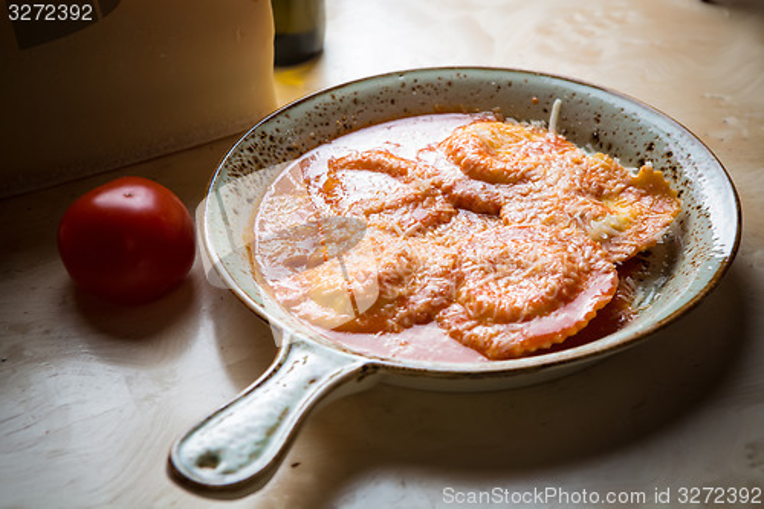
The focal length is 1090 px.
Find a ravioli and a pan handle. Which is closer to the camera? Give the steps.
Ravioli: at (526, 289), depth ≈ 46.2 cm
Pan handle: at (262, 421), depth ≈ 38.9 cm
Compare the depths: 38.9 < 46.2
Answer: pan handle
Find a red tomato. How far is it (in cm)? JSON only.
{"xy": [127, 240], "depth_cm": 49.0}
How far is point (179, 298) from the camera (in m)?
0.510
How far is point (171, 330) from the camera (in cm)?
49.3
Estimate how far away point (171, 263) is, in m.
0.503
